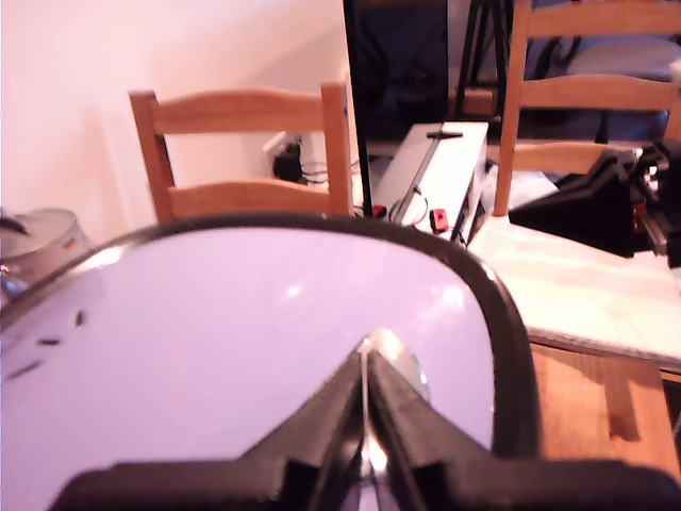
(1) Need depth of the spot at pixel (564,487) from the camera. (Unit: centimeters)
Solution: 5 cm
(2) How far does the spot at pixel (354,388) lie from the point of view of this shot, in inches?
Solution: 4 in
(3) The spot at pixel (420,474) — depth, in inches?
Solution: 3 in
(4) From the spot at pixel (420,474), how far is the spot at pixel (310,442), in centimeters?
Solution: 2 cm
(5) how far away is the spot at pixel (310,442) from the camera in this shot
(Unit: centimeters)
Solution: 8 cm
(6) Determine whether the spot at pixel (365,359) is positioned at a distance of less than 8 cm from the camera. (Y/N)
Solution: N
